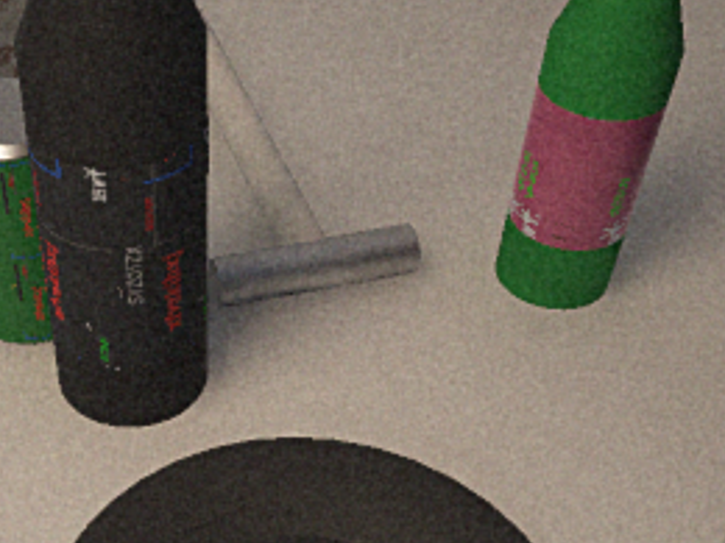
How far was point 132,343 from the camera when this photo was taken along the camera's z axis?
513mm

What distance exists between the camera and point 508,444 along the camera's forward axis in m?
0.564

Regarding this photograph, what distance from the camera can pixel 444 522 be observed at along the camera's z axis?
50.7cm

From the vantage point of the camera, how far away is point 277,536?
503 mm

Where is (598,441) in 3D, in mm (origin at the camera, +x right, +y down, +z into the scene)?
(110, 81, 571)

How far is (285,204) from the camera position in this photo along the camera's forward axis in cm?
65.3

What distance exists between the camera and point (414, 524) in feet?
1.665

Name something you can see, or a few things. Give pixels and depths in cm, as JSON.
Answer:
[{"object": "bottle", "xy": [115, 112], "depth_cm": 43.7}, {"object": "hammer", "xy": [288, 215], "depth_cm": 64.6}]

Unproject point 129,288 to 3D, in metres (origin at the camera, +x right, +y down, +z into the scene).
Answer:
(-0.099, 0.006, 0.493)

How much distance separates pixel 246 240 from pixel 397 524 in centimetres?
21.9

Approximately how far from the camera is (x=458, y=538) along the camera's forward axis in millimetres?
502

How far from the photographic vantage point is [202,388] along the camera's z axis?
0.569m
